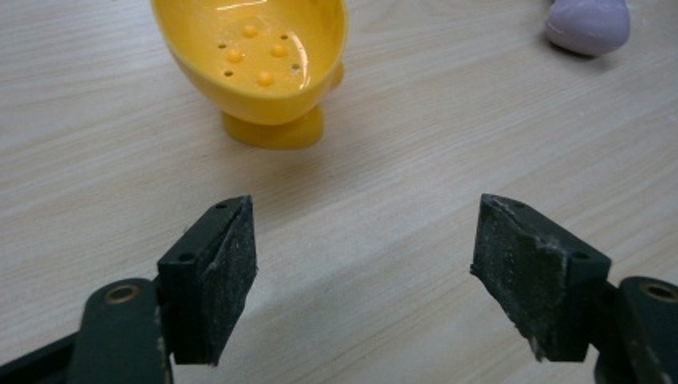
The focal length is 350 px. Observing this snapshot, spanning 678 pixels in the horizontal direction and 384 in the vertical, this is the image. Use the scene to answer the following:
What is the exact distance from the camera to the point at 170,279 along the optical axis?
65mm

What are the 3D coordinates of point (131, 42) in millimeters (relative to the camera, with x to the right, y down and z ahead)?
(-116, -84, 192)

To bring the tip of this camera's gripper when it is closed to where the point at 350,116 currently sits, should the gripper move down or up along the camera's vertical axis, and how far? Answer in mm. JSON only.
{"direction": "up", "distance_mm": 48}

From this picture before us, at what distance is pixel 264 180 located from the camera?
15.7cm

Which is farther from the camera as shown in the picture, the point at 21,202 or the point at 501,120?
the point at 501,120

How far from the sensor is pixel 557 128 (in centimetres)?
20.1

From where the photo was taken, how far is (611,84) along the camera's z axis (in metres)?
0.234

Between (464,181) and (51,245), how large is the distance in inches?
6.98

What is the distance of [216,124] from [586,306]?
160mm

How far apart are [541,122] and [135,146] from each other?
0.713 feet

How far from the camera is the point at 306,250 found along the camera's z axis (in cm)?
14.2

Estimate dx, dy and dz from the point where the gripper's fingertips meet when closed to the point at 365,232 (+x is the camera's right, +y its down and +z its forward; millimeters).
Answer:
(2, 10, 36)

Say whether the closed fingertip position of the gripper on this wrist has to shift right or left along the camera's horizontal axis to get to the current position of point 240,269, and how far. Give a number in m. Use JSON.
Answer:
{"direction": "left", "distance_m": 0.034}

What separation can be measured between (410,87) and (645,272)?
5.80 inches

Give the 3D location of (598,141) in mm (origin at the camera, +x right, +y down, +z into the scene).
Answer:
(152, -30, 201)

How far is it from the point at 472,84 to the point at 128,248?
20.1 cm

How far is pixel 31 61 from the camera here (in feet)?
0.572

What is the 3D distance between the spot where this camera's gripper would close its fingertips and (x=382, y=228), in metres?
0.041

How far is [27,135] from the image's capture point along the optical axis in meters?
0.152

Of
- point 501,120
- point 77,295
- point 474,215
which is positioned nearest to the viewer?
point 77,295

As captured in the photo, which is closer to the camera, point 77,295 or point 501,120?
point 77,295

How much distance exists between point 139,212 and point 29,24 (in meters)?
0.139

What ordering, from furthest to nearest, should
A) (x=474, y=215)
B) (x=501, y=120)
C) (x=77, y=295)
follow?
(x=501, y=120)
(x=474, y=215)
(x=77, y=295)

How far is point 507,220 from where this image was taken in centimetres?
8.3

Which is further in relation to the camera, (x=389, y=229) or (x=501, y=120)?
(x=501, y=120)

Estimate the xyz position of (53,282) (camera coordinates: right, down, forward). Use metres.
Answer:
(-0.102, 0.032, 0.123)

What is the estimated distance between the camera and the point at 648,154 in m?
0.201
